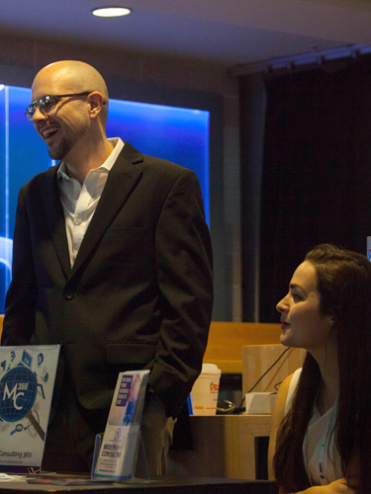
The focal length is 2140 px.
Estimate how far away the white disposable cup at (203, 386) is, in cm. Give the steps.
Edge pixels: (208, 363), (201, 415)
True span ≈ 13.1 cm
Span in the image = sqrt((208 - 201)^2 + (415 - 363)^2) = 52 px
Distance = focal length * true span / span in the image = 2140 * 13.1 / 52 = 539.1 cm
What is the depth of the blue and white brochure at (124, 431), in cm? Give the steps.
Edge pixels: (129, 371), (113, 479)
True span ≈ 21.1 cm
Span in the image = sqrt((129 - 113)^2 + (479 - 371)^2) = 109 px
Distance = focal length * true span / span in the image = 2140 * 21.1 / 109 = 414.3 cm
